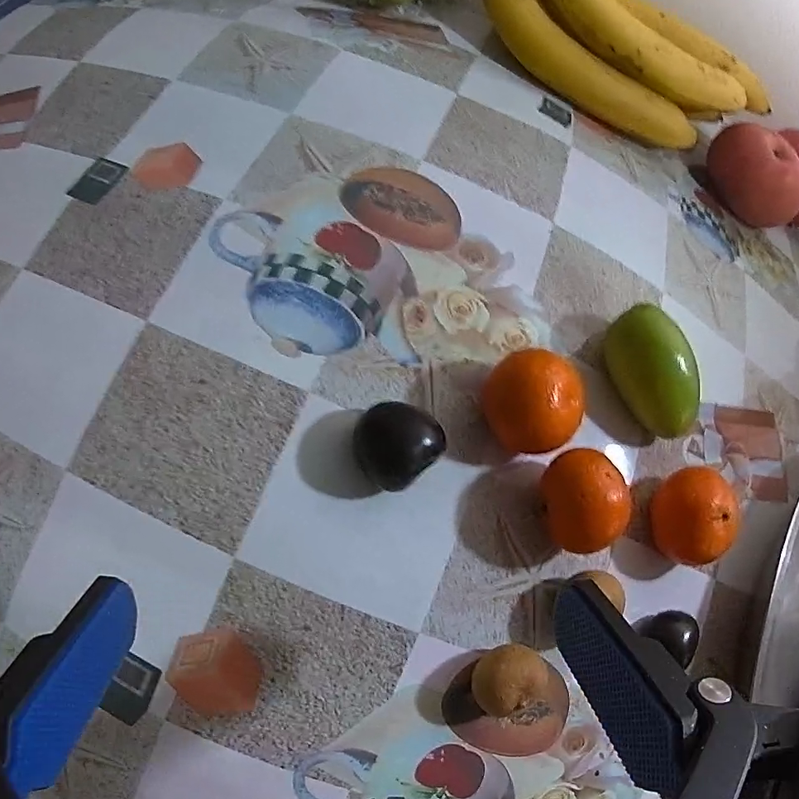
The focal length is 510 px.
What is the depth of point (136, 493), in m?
0.158
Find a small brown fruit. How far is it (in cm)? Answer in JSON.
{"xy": [509, 680], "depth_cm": 13.8}
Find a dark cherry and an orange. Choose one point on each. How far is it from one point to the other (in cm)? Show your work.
Dark cherry: pixel (395, 437), depth ~ 15.4 cm
Orange: pixel (533, 396), depth ~ 15.3 cm
Gap in the image plane ~ 4.6 cm
Depth gap = 15.4 - 15.3 = 0.1 cm
Total distance = sqrt(gap in the image plane**2 + depth gap**2) = sqrt(4.6**2 + 0.1**2) = 4.6 cm
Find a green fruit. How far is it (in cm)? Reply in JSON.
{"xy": [648, 351], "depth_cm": 16.4}
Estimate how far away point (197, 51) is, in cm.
20.6
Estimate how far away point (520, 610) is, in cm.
16.5
